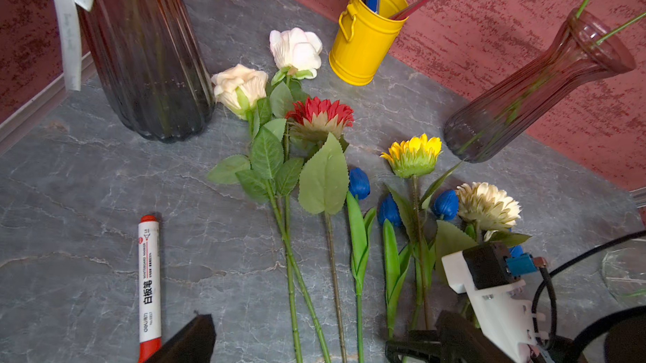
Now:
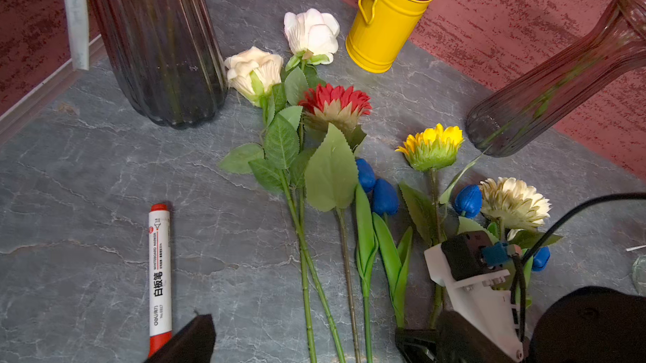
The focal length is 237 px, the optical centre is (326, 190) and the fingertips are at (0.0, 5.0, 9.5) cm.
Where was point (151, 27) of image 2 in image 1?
[140, 50]
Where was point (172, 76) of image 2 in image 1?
[160, 93]
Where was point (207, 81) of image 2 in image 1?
[194, 96]
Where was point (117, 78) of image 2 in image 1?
[107, 95]
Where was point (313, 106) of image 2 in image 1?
[302, 118]
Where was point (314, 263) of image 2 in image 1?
[300, 268]
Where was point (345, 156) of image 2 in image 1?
[339, 164]
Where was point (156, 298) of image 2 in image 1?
[146, 306]
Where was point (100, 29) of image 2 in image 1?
[91, 50]
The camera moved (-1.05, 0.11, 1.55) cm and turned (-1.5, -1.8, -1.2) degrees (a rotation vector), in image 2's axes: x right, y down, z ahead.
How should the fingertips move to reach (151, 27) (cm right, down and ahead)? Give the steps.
Match in image 1: (140, 50)
Lens distortion: small
Corrected for the turn = (140, 50) rotated by (1.5, 1.8, 1.2) degrees = (152, 41)
Shift in y = 41 - 27 = 14 px
Pixels from centre = 41 - 190 = -149 px
Depth = (focal length * move down - pixels from centre * move ahead) / shift = (237 * 0.11 - (-149) * 1.55) / 14 = (26.07 - (-230.95)) / 14 = 257.02 / 14 = 18.4 cm
Right of the camera: about -13.7 cm
Down from the camera: about -12.0 cm
From the fingertips = (right, down, depth) - fingertips = (-13.7, -12.0, 18.4) - (0.0, 5.0, 9.5) = (-13.7, -17.0, 8.9) cm
Between the fingers? no
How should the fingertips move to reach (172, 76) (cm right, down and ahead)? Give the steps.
Match in image 1: (160, 93)
Lens distortion: small
Corrected for the turn = (160, 93) rotated by (1.5, 1.8, 1.2) degrees = (171, 84)
Shift in y = 84 - 76 = 8 px, too small to triangulate
Depth by eye: about 21.3 cm
Right of the camera: about -13.9 cm
Down from the camera: about -9.7 cm
From the fingertips = (right, down, depth) - fingertips = (-13.9, -9.7, 21.3) - (0.0, 5.0, 9.5) = (-13.9, -14.7, 11.8) cm
Between the fingers? no
